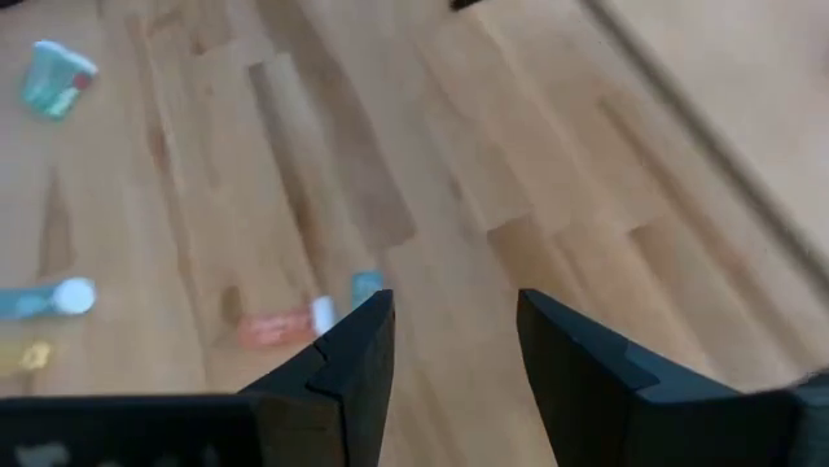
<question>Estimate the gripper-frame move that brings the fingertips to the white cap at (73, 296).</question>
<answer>left by 10.9 in; down by 3.9 in; forward by 7.2 in</answer>
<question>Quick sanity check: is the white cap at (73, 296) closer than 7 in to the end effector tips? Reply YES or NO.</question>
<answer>NO</answer>
